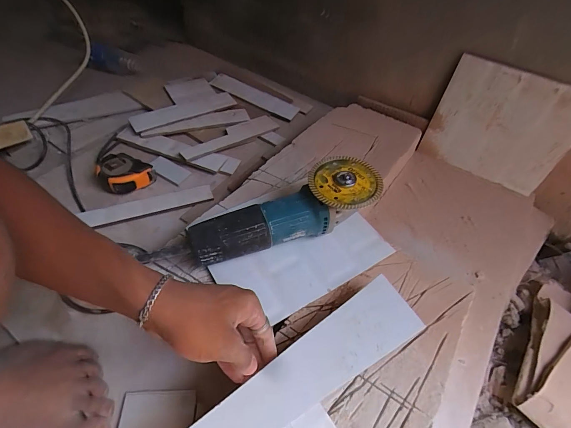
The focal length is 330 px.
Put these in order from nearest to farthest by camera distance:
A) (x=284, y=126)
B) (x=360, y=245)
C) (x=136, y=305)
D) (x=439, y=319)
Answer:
1. (x=136, y=305)
2. (x=439, y=319)
3. (x=360, y=245)
4. (x=284, y=126)

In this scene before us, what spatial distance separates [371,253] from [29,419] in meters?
0.468

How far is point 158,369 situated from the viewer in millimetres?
446

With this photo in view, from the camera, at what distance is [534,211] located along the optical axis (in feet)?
2.248

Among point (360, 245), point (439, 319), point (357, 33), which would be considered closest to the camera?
point (439, 319)

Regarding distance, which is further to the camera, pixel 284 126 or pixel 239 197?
pixel 284 126

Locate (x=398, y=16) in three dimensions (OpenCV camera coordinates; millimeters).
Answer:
(214, -377, 627)

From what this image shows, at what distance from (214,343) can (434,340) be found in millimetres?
290

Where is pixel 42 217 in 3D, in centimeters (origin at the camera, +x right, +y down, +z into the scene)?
(-21.0, 0.3, 28.5)

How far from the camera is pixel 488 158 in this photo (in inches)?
27.70

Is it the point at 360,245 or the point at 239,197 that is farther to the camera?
the point at 239,197

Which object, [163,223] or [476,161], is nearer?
[163,223]

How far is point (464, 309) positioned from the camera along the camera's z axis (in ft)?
1.479

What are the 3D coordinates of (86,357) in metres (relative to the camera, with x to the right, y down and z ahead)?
(-0.260, 0.187, 0.429)

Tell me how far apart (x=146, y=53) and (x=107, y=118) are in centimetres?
35.9

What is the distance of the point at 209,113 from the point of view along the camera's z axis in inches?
29.84

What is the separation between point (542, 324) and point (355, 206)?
0.460 metres

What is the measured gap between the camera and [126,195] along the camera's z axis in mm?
637

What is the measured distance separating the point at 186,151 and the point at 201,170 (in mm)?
49

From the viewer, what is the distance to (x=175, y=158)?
2.247 feet

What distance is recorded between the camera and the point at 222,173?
68.4cm

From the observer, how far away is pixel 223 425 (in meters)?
0.305

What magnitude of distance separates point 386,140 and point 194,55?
2.337 feet
